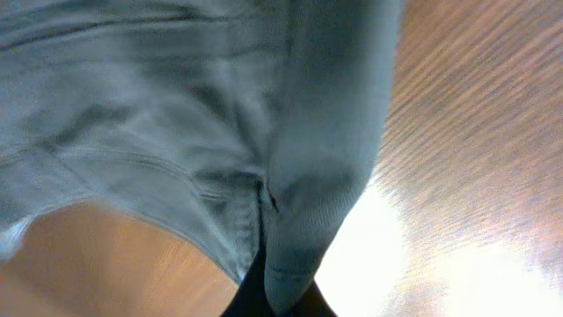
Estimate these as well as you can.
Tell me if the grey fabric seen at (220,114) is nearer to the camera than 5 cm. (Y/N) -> N
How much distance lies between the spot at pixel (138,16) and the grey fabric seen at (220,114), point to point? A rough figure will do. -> They're about 5 cm apart.
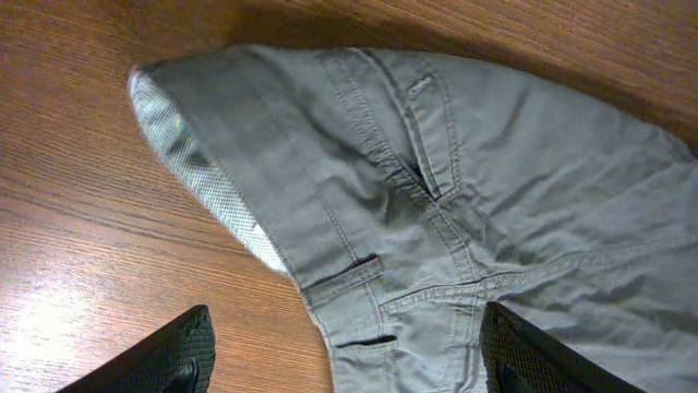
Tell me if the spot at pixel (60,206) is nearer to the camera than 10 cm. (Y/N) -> N
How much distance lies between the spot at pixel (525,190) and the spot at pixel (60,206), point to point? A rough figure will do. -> They're about 30 cm apart.
